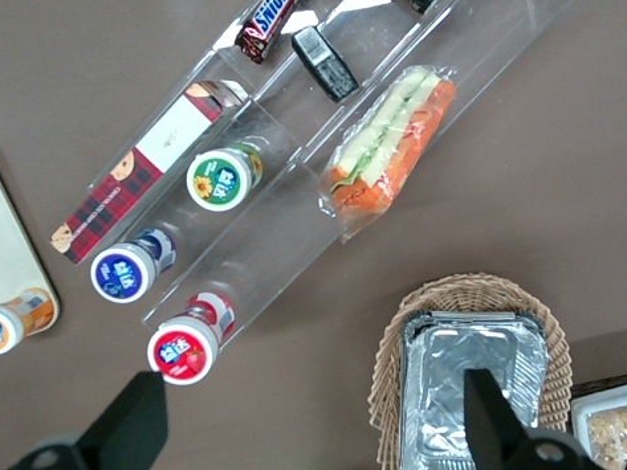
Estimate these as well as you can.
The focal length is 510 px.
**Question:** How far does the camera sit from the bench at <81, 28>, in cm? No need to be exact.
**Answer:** Relative to the camera, the bench at <81, 28> sits at a depth of 60 centimetres.

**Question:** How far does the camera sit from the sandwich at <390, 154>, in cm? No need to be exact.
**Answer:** Relative to the camera, the sandwich at <390, 154> sits at a depth of 38 centimetres.

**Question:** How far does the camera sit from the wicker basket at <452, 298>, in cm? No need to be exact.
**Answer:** Relative to the camera, the wicker basket at <452, 298> sits at a depth of 61 centimetres.

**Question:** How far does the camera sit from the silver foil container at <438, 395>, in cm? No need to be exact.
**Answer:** Relative to the camera, the silver foil container at <438, 395> sits at a depth of 61 centimetres.

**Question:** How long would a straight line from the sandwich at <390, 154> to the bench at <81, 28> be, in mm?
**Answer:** The sandwich at <390, 154> and the bench at <81, 28> sit about 443 millimetres from each other.

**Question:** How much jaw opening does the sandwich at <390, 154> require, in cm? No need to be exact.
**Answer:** The sandwich at <390, 154> is roughly 6 centimetres across.

